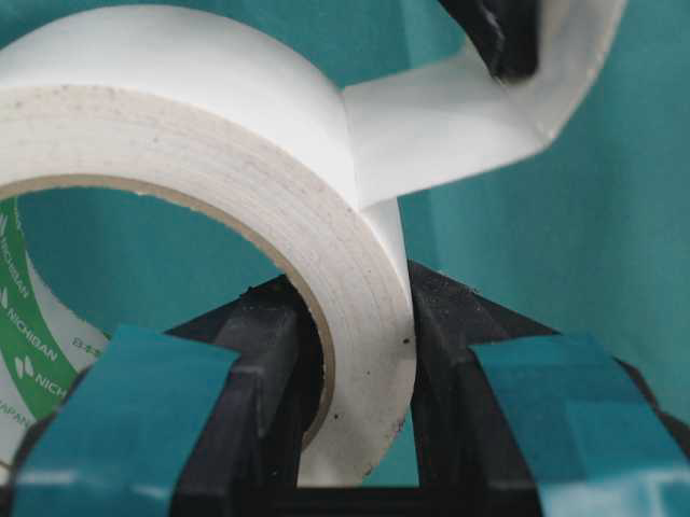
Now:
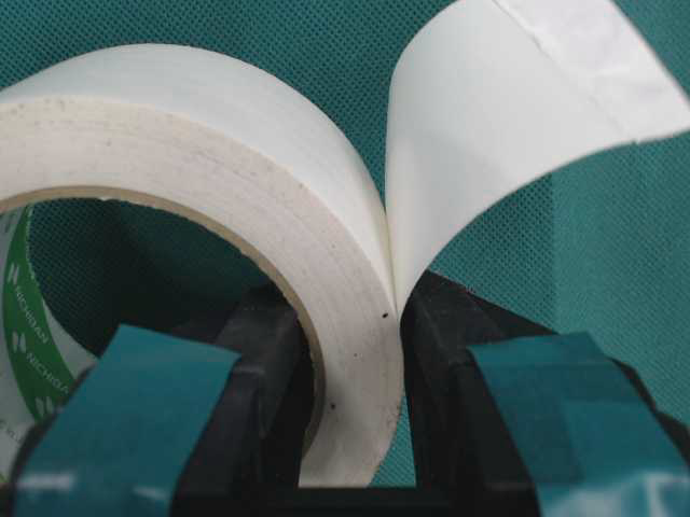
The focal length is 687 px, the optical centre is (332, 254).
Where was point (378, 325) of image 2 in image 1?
moved
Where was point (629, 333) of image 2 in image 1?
[534, 272]
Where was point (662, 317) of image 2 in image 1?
[555, 261]
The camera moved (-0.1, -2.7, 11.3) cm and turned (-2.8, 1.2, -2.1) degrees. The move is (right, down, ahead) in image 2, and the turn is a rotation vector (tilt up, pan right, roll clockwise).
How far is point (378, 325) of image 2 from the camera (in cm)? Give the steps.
In image 1: it moved, so can't triangulate
Depth by eye: about 11.9 cm
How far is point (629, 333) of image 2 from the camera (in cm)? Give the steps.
In image 1: (534, 272)
Lens distortion: small
Corrected for the turn = (534, 272) rotated by (2.8, -1.2, 2.1) degrees = (518, 246)
Disparity in x = 518 - 629 = -111 px
Pixels from centre = 518 - 332 = 186 px
Depth = (focal length * move right - pixels from centre * move ahead) / disparity = (687 * (-0.1) - 186 * 11.3) / (-111) = (-68.7 - 2101.8) / (-111) = -2170.5 / (-111) = 19.6 cm
